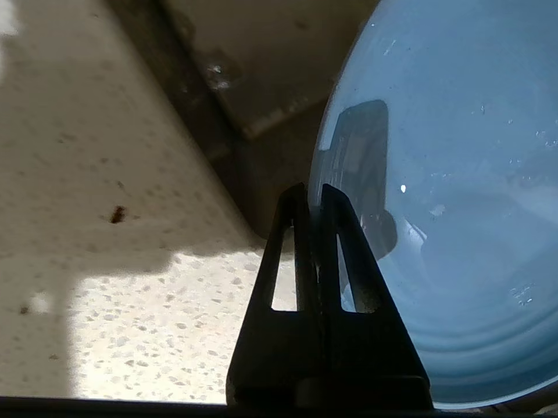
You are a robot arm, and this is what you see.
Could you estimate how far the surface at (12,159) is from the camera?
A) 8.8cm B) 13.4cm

B

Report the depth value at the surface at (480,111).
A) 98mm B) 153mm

B

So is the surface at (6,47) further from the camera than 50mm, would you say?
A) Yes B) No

A

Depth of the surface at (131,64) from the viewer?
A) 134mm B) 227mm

A

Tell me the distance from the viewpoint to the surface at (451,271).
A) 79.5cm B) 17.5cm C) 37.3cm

B

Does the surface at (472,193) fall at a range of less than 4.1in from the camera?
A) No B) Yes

A

